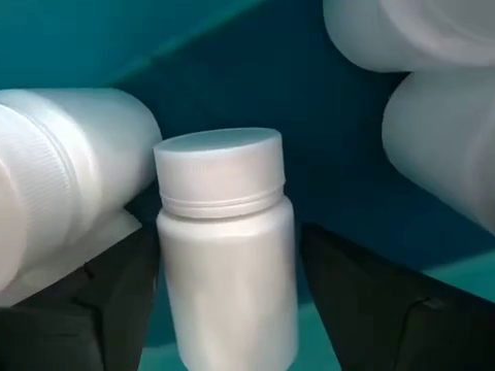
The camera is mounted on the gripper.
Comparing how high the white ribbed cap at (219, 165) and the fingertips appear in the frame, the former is higher.
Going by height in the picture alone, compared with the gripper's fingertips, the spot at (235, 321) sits lower.
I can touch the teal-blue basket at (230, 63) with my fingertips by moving 0.00 meters left, 0.05 meters up and 0.02 meters forward.
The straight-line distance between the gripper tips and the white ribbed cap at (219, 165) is 0.04 meters.
